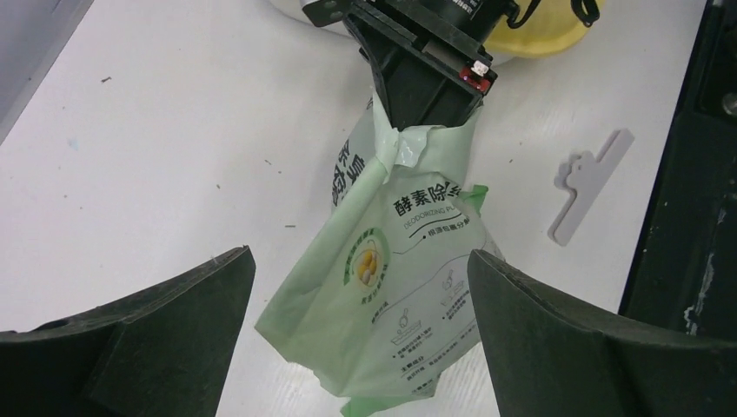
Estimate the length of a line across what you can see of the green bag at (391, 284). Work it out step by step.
Real size ≈ 20.2 cm
Opposite edges: (337, 395), (475, 113)
Size in pixels = √((475 − 337)² + (395 − 113)²) = 314 px
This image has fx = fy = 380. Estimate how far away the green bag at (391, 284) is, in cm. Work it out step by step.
Distance = focal length × real size / size in pixels = 380 × 20.2 / 314 = 24.4 cm
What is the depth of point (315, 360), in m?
0.216
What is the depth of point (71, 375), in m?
0.061
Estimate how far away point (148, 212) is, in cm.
41.2
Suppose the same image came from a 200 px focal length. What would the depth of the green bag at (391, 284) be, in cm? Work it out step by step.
Distance = focal length × real size / size in pixels = 200 × 20.2 / 314 = 12.9 cm
